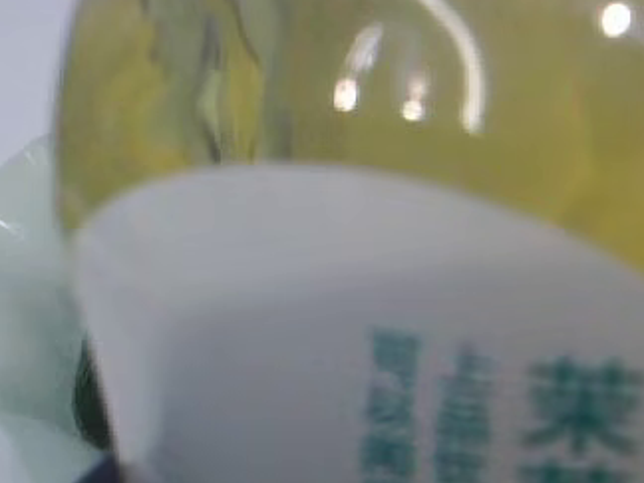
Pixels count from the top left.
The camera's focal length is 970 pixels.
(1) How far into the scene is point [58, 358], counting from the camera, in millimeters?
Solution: Around 337 millimeters.
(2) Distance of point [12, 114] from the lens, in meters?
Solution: 0.508 meters from the camera.
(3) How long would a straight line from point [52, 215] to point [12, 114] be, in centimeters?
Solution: They're about 15.5 centimeters apart.
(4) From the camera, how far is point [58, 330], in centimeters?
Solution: Approximately 34.8 centimeters.
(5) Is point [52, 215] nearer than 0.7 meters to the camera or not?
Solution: yes
